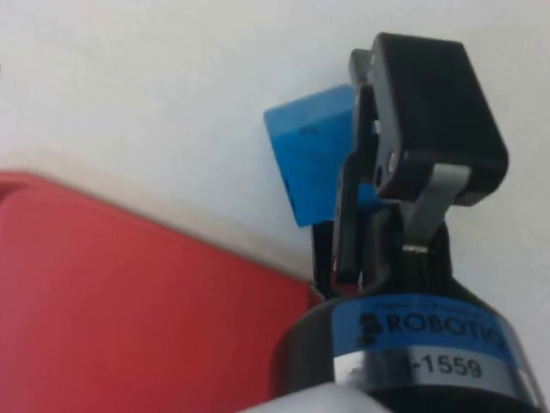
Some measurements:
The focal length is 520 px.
Is it the point at x=289, y=156 or the point at x=528, y=108 that's farther from the camera? Tell me briefly.
The point at x=528, y=108 is more distant.
What is the depth value of the point at x=10, y=173? Tell me briefly.
Close to 0.27 metres.
Camera distance of the point at x=21, y=397? Tell me briefly.
It's roughly 0.34 metres from the lens.
How far is it from the point at x=10, y=173 over to the point at x=341, y=43? Tell me briefly.
Estimated: 0.18 metres.
